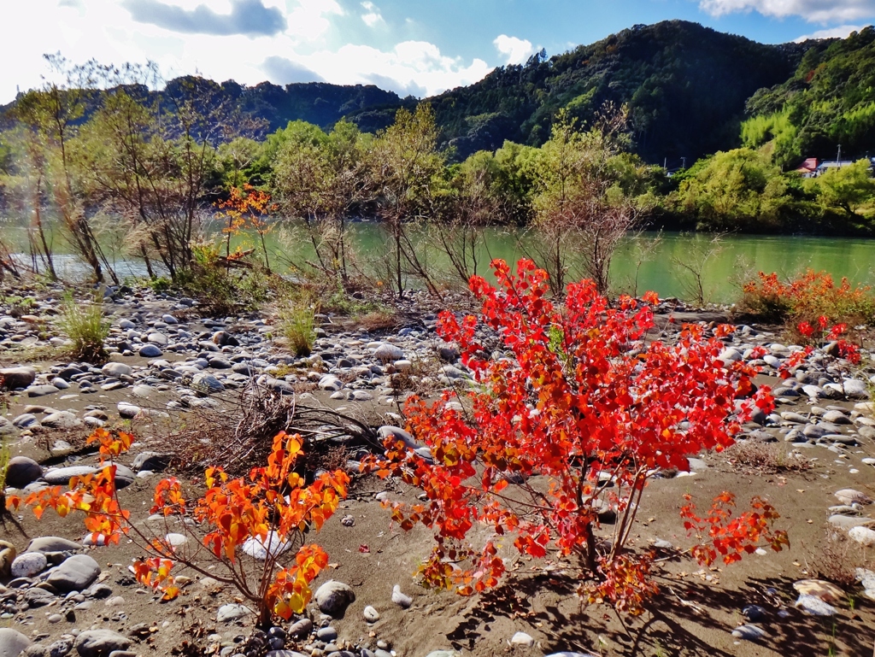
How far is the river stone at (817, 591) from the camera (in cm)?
239.3
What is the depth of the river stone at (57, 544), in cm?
242.2
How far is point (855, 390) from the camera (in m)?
5.648
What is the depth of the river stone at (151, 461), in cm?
334.2
